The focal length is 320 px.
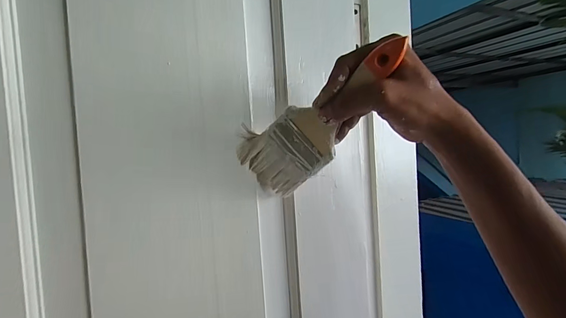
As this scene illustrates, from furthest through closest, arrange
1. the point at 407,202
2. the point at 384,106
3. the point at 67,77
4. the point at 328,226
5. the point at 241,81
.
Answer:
1. the point at 407,202
2. the point at 328,226
3. the point at 241,81
4. the point at 67,77
5. the point at 384,106

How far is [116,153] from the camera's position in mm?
331

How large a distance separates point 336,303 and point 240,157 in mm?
236

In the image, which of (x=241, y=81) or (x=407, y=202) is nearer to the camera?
(x=241, y=81)

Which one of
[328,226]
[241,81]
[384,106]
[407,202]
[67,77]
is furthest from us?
[407,202]

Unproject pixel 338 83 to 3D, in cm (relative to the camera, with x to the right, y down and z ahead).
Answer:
(5.2, -7.0, 30.1)

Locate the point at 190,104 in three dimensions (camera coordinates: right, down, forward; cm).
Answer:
(-10.2, -6.0, 35.6)

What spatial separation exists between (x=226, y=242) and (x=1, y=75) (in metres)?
0.27

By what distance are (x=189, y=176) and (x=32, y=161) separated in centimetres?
14.6

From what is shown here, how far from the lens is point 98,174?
1.066 ft

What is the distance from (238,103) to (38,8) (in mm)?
207

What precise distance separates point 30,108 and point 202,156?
0.17 m

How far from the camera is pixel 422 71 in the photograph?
0.901 ft

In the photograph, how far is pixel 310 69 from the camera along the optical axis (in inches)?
16.17

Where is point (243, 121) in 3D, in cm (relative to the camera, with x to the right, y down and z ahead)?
(-4.6, -4.5, 38.0)

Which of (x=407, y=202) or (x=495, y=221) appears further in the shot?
(x=407, y=202)

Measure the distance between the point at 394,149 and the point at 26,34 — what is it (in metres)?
0.47

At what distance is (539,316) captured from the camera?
0.915ft

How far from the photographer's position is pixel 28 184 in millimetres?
305

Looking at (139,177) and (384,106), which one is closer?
(384,106)

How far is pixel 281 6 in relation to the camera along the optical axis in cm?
39.5

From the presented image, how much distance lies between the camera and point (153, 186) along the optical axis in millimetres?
346

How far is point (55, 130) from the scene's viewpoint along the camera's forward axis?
1.024ft
